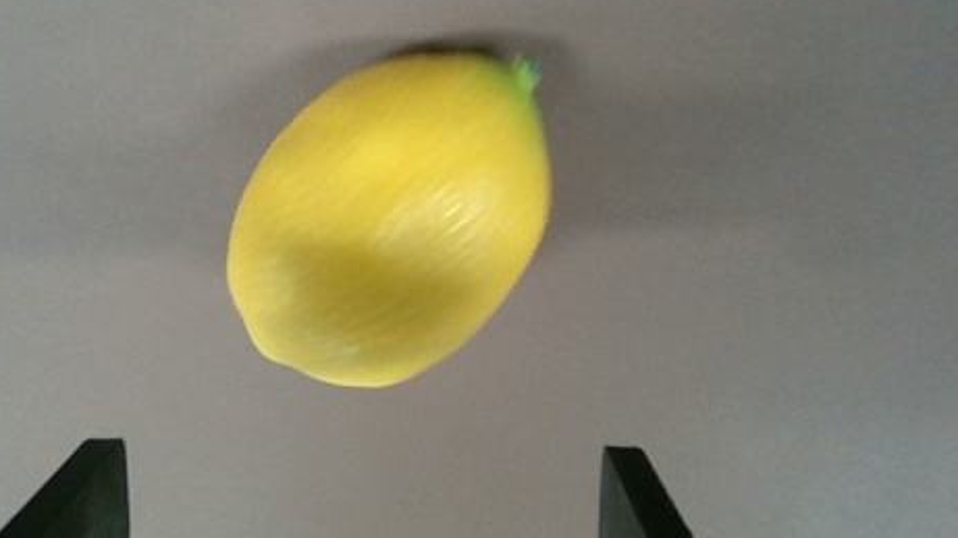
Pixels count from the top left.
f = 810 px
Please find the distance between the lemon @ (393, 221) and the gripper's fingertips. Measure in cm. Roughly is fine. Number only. 5
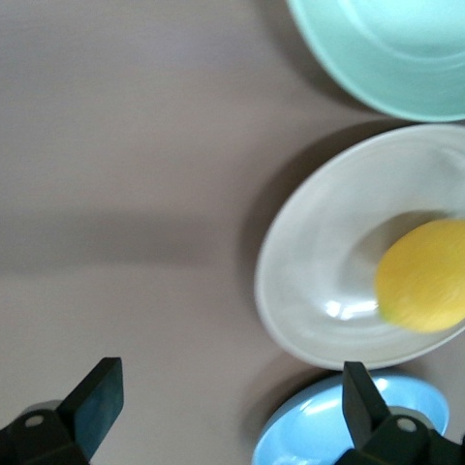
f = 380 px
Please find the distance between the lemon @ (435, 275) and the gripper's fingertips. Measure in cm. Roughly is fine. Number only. 15
